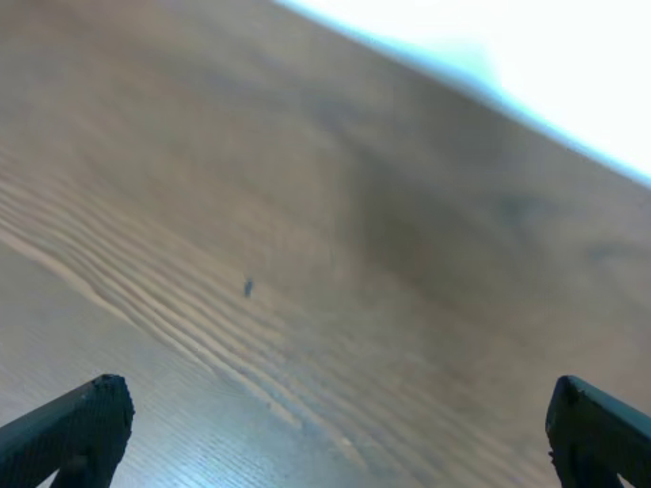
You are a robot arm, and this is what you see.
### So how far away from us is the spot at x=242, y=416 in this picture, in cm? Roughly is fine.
34

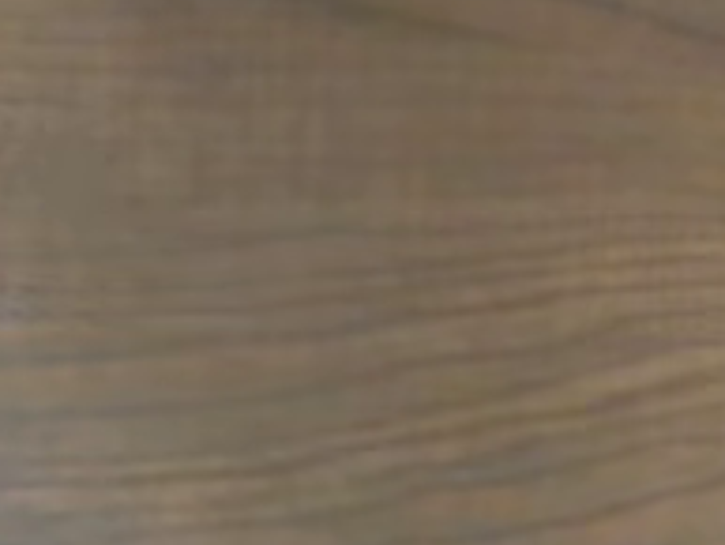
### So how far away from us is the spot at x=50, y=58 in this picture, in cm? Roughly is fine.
25

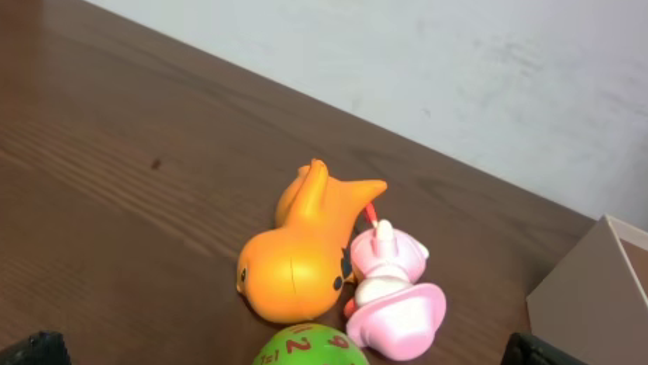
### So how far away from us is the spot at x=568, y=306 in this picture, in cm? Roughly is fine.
36

